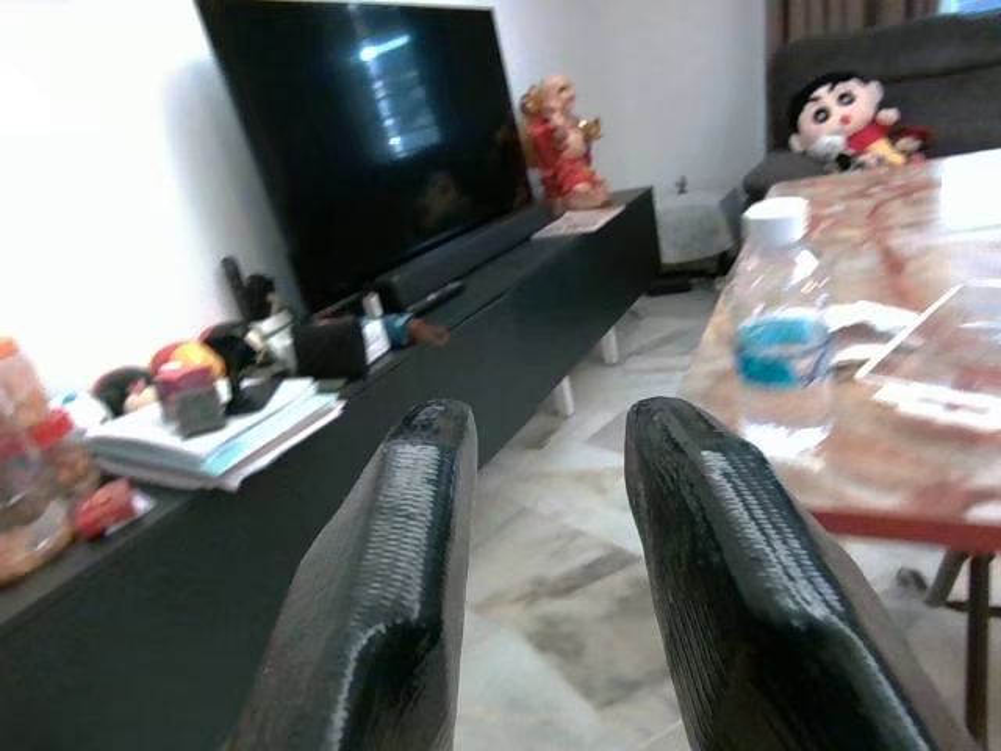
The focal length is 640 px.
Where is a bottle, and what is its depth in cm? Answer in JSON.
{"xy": [776, 298], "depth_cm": 32.1}
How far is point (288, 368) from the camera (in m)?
1.165
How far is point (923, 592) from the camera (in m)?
1.072
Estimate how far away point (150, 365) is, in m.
1.108
